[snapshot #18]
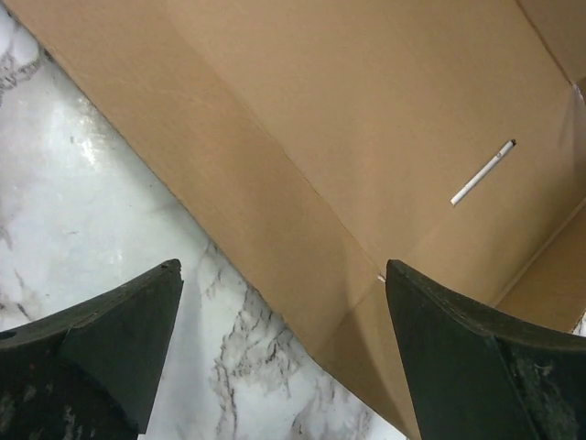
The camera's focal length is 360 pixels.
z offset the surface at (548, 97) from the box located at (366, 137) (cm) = 3.2
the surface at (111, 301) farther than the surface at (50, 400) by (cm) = 3.0
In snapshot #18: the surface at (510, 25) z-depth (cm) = 22.1
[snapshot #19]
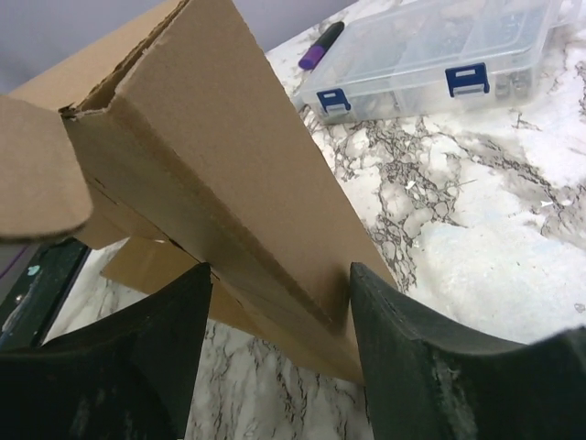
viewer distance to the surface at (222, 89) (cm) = 10.1
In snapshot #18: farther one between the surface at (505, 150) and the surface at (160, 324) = surface at (505, 150)
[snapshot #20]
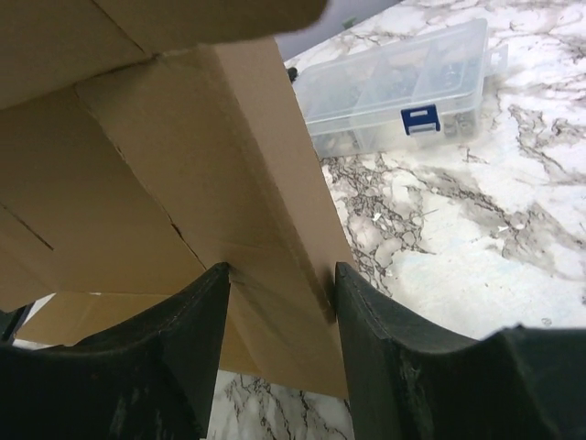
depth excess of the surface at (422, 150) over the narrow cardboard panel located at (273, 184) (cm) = 19.5
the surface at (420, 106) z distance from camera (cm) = 27.4
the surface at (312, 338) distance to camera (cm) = 15.4
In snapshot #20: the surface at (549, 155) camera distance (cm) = 24.7
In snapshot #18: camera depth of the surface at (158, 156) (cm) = 16.5
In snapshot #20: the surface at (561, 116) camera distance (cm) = 26.7
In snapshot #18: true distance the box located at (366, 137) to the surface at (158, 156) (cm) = 10.8
